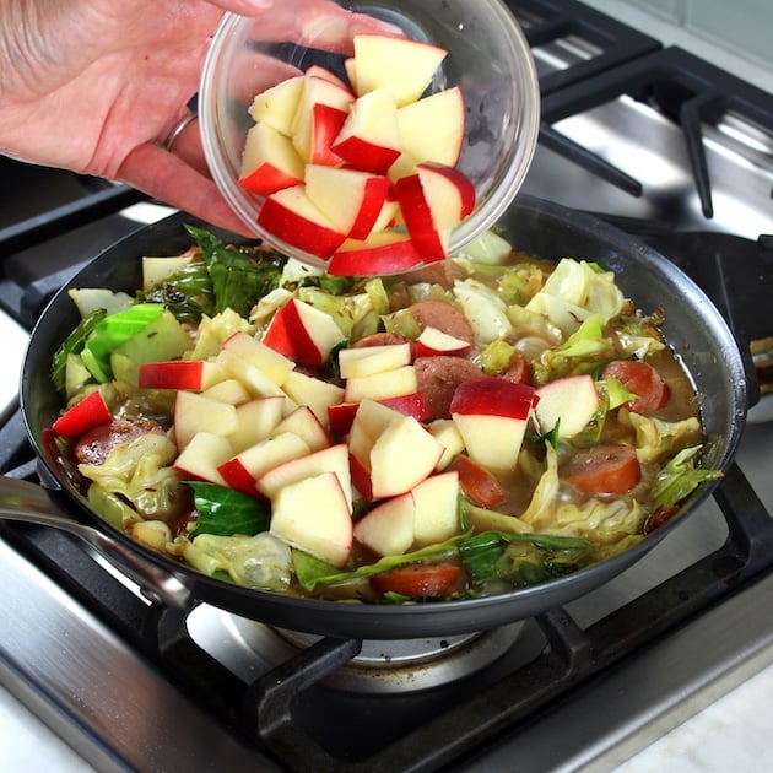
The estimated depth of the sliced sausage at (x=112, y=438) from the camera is 0.678 meters.
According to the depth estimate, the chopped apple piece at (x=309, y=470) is 0.636 meters from the camera.
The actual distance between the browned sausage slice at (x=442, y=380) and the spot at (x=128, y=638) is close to 0.163 meters.
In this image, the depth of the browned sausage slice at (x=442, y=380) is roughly 0.698 meters.
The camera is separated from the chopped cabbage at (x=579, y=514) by 0.648 meters.
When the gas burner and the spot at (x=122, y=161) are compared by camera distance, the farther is the spot at (x=122, y=161).
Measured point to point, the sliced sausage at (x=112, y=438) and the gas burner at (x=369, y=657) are 0.133 meters apart.
